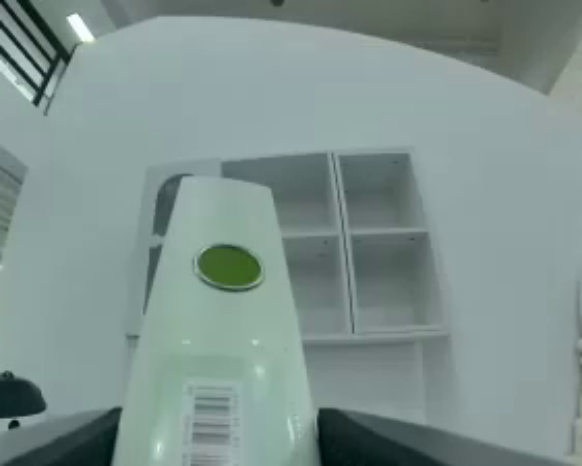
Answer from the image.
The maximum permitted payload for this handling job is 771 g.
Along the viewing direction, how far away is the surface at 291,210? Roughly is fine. 1.3 metres
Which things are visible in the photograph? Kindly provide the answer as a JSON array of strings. ["pale container", "green oval emblem", "barcode label", "white shelving unit", "white wall", "dark railing", "dark gripper fingers"]
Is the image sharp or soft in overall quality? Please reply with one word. Soft
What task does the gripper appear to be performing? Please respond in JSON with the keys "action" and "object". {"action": "holding", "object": "pale container with a green oval emblem"}
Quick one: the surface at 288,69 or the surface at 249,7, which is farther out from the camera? the surface at 249,7
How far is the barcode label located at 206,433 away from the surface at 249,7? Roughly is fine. 5.4 metres
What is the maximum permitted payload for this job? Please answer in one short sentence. The maximum permitted payload is 771 g.
